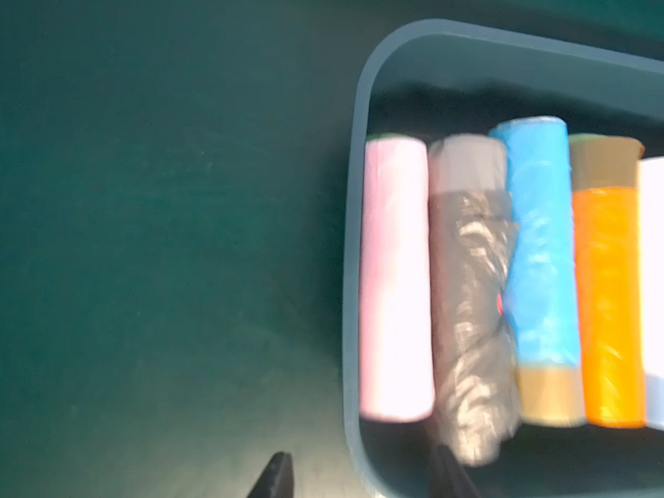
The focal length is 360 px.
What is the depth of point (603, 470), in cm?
22.6
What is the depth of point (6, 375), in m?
0.20
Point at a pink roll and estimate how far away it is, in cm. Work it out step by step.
Position in the image: (397, 375)
Edge pixels: (359, 279), (429, 278)
Size in pixels = √((429 − 359)² + (279 − 278)²) = 70 px
Physical size ≈ 3.5 cm
Distance = focal length × physical size / size in pixels = 360 × 3.5 / 70 = 18.0 cm
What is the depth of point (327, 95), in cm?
24.9
